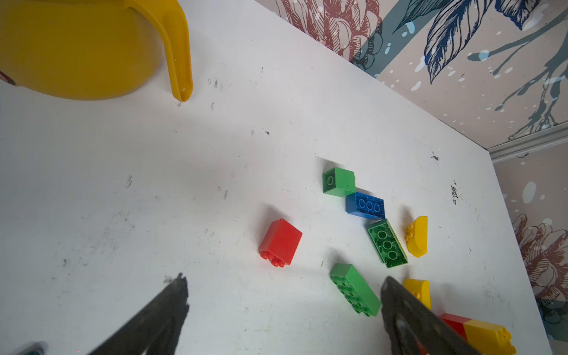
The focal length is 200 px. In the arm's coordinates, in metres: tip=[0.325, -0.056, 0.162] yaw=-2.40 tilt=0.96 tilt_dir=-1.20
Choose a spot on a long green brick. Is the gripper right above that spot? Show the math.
Long green brick: at (355, 289)
Spot straight below the gripper: (219, 273)
Error right in the picture ≈ 0.162 m
Error up in the picture ≈ -0.018 m
Picture right, in the arm's axes = (cos(yaw), sin(yaw)) = (cos(-2.40), sin(-2.40)) = (-0.737, -0.675)
Picture up, in the arm's axes = (-sin(yaw), cos(yaw)) = (0.675, -0.737)
Move = error right × picture right + error up × picture up = 0.162 × (-0.737, -0.675) + (-0.018) × (0.675, -0.737) = (-0.132, -0.096) m
New position = tip + move = (0.325, -0.056) + (-0.132, -0.096) = (0.193, -0.152) m
Distance to move = √((-0.132)² + (-0.096)²) = 0.163 m
Lined up (within 0.02 m)? 0.163 ≥ 0.02, so no
